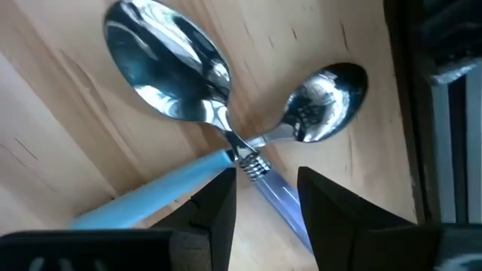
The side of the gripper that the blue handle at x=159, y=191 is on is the left.
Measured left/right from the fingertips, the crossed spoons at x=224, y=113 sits 0.8 inches left.
